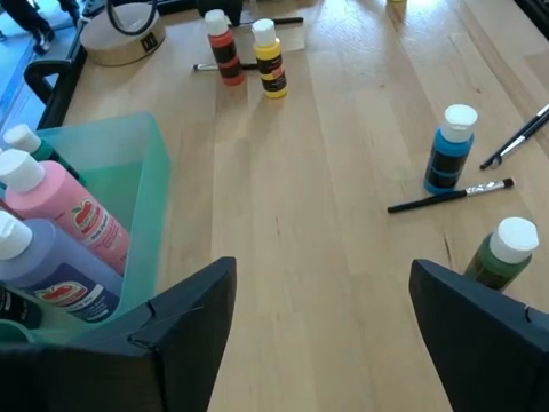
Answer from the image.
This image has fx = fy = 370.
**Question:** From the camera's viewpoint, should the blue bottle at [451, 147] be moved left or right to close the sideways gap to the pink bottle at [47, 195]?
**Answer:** Left

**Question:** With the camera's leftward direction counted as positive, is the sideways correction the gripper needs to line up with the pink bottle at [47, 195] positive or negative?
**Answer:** Positive

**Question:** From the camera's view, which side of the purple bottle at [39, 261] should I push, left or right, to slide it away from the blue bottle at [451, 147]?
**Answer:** Right

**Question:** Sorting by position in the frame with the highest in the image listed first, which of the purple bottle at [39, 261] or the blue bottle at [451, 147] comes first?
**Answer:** The blue bottle

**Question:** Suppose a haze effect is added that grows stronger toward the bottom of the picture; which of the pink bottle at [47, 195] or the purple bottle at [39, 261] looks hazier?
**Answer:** The purple bottle

